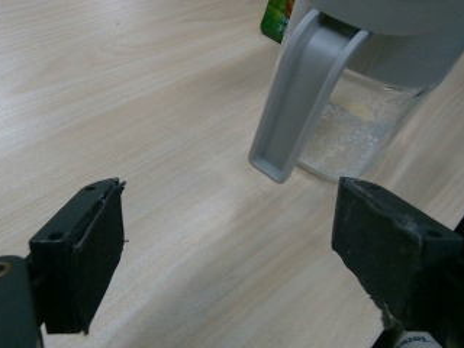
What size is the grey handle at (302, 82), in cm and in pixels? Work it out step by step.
Actual size ≈ 7.0 cm
Opposite edges: (255, 166), (337, 21)
Size in pixels = √((337 − 255)² + (166 − 21)²) = 167 px
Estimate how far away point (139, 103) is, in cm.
21.1
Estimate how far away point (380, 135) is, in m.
0.155
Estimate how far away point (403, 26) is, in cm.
10.6
